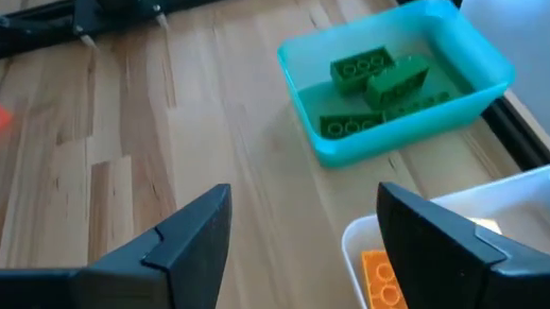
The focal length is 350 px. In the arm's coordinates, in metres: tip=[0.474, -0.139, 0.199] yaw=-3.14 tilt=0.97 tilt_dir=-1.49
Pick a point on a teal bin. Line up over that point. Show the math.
Teal bin: at (423, 29)
Going straight down, the gripper lands at: (317, 306)
Error right in the picture ≈ 0.137 m
Error up in the picture ≈ 0.278 m
Picture right, in the arm's axes = (cos(yaw), sin(yaw)) = (cos(-3.14), sin(-3.14)) = (-1.000, -0.002)
Picture up, in the arm's axes = (-sin(yaw), cos(yaw)) = (0.002, -1.000)
Move = error right · picture right + error up · picture up = 0.137 · (-1.000, -0.002) + 0.278 · (0.002, -1.000) = (-0.136, -0.278) m
New position = tip + move = (0.474, -0.139) + (-0.136, -0.278) = (0.338, -0.417) m
Distance to move = √((-0.136)² + (-0.278)²) = 0.309 m
Lined up before the move (within 0.02 m)? 0.309 ≥ 0.02, so no
